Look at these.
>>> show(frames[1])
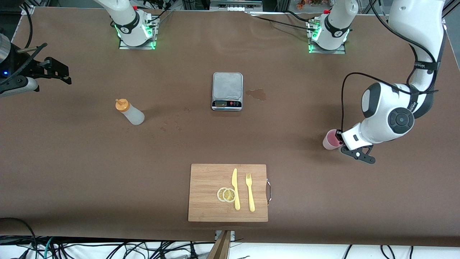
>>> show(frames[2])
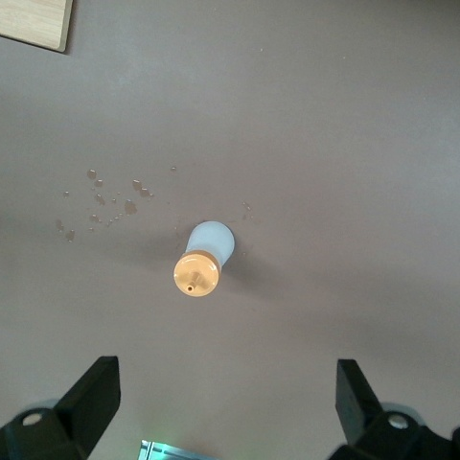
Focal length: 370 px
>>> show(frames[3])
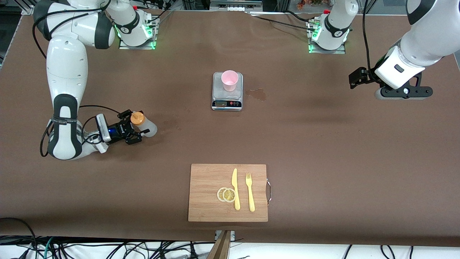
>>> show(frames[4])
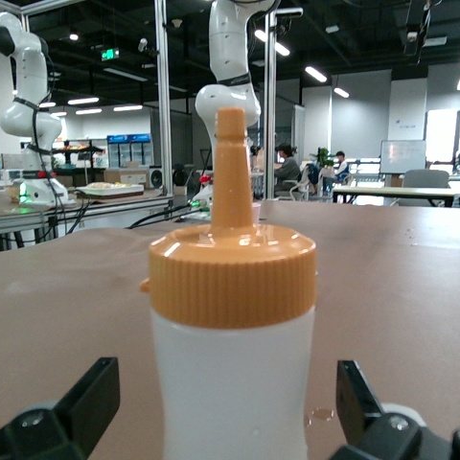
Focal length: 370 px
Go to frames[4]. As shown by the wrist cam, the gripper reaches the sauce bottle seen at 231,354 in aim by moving up.
